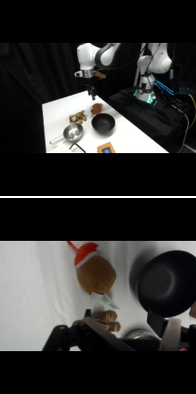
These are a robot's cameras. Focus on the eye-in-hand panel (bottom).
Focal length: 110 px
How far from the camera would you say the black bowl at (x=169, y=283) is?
0.329 m
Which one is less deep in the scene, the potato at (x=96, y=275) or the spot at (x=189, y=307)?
the potato at (x=96, y=275)
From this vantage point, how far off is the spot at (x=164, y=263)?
0.309 m
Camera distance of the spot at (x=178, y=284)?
0.321 m
